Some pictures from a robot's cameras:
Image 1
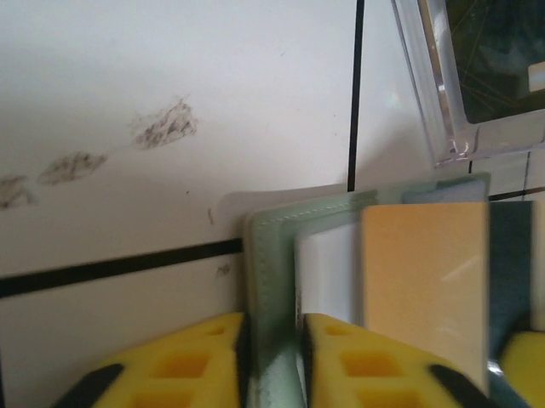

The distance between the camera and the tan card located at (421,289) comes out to 105 mm.
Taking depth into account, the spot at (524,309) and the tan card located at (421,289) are 28 mm apart.
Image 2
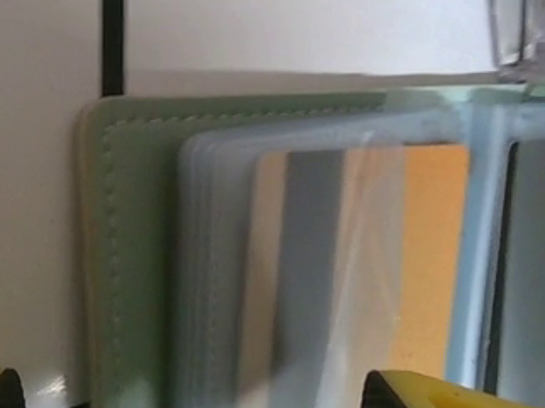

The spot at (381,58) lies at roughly 125 mm from the camera.
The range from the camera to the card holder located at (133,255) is 99 mm.
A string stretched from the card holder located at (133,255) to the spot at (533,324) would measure 111 mm.
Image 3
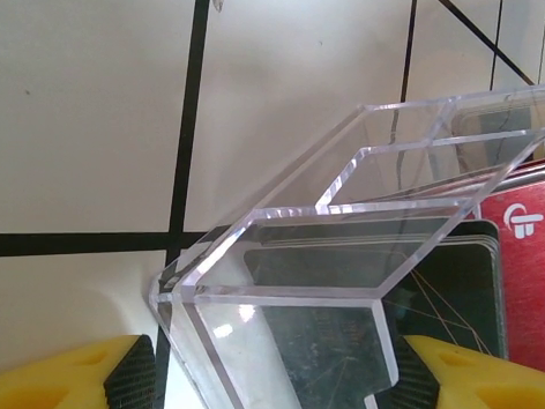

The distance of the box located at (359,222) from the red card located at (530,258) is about 49 mm.
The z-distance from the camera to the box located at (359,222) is 98 mm.
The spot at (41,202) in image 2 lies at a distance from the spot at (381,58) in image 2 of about 69 mm.
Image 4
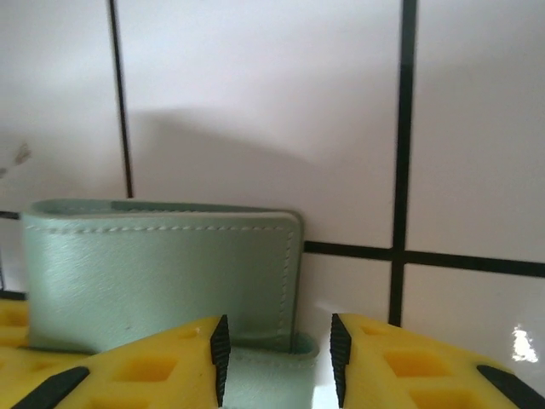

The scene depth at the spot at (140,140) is 125 mm.
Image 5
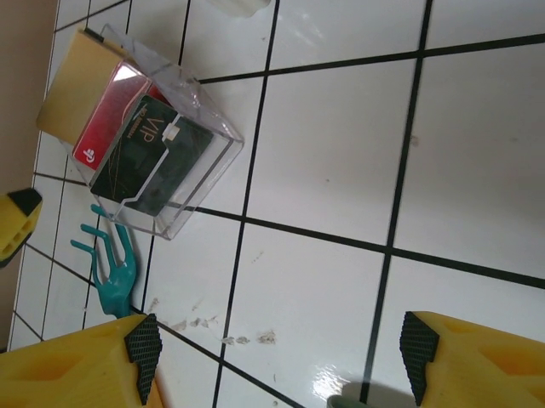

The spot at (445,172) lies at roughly 156 mm from the camera.
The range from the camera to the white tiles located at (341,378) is 179 mm.
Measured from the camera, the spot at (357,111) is 185 mm away.
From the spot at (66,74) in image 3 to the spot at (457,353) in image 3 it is 85 mm.
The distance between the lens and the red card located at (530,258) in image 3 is 115 mm.
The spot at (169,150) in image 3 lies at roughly 98 mm from the camera.
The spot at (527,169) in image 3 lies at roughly 108 mm from the camera.
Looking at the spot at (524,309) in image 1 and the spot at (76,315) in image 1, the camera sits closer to the spot at (76,315) in image 1.
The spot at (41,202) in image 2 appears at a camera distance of 89 mm.
